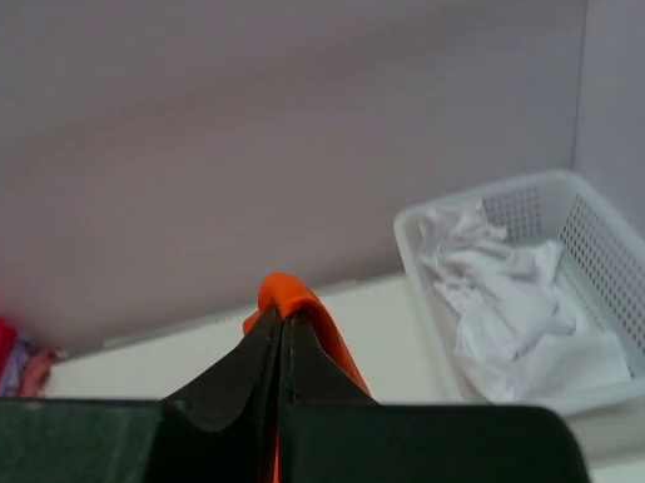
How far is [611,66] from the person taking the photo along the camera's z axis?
1.818ft

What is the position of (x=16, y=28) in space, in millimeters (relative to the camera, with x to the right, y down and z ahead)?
(-335, -234, 531)

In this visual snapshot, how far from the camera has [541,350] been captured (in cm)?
52.9

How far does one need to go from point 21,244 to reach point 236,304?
1.112 ft

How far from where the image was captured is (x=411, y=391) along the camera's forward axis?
623mm

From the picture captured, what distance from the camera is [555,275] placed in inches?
26.99

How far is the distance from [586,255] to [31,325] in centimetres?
88.0

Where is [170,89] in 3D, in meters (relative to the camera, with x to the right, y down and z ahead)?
(-0.182, -0.182, 0.589)

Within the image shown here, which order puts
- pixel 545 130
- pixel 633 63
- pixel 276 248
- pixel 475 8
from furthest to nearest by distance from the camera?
1. pixel 276 248
2. pixel 545 130
3. pixel 475 8
4. pixel 633 63

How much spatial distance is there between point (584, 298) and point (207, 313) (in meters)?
0.577

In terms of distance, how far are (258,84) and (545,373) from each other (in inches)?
18.19

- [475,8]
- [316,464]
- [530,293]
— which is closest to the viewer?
[316,464]

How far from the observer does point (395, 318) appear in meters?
0.716

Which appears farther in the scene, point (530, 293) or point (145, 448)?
point (530, 293)

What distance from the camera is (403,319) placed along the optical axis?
710mm

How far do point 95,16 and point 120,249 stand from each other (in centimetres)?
33.1

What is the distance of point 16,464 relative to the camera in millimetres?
30

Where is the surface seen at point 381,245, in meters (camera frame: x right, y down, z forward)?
(0.091, 0.008, 0.773)

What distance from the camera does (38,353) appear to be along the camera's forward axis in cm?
83.3

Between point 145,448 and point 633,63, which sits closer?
point 145,448

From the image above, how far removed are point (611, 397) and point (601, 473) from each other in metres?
0.113

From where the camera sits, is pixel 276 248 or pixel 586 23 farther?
pixel 276 248

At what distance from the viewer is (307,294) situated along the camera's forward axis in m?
0.142
